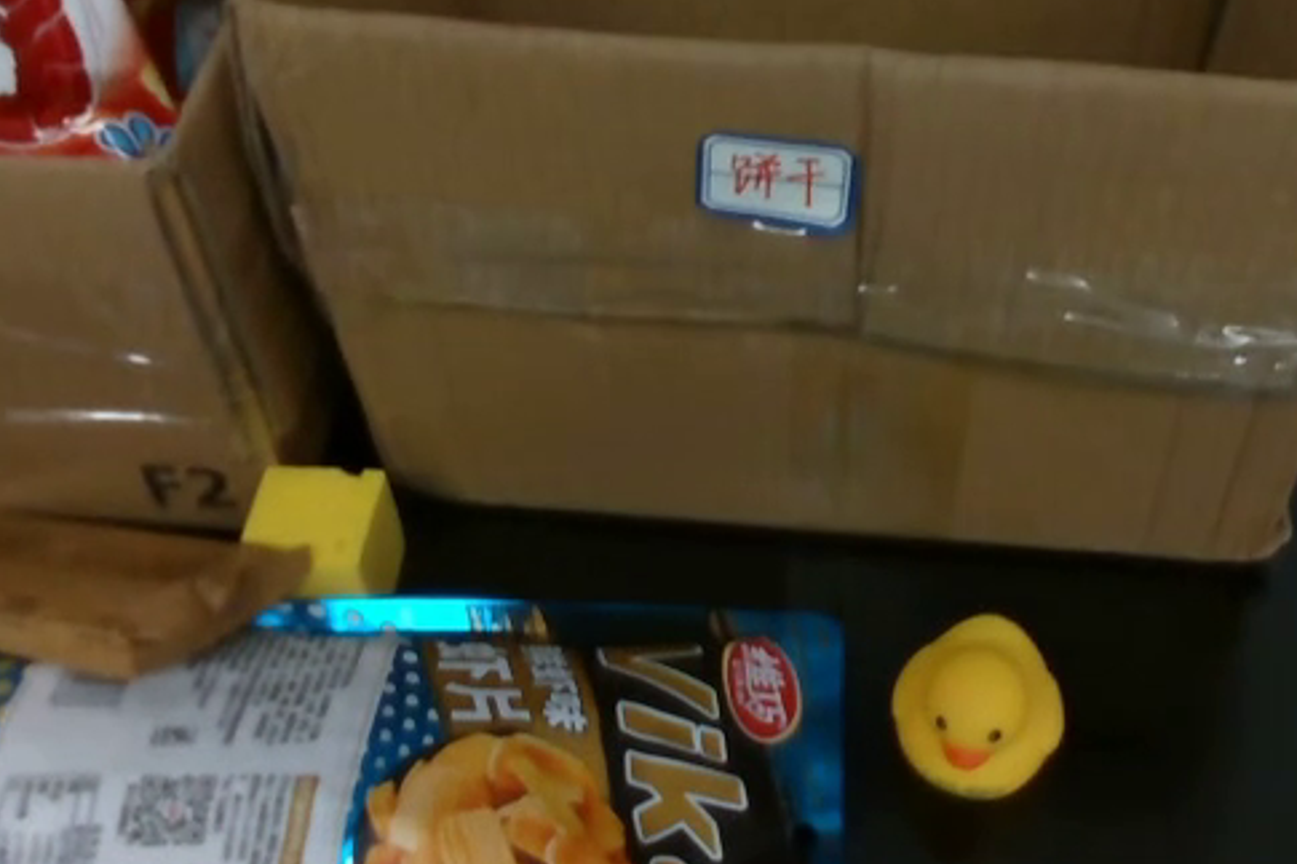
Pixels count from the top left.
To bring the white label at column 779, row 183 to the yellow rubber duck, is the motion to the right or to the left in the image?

right

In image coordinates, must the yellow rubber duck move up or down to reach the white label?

up

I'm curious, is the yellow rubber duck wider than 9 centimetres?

No

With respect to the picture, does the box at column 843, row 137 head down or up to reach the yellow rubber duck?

down

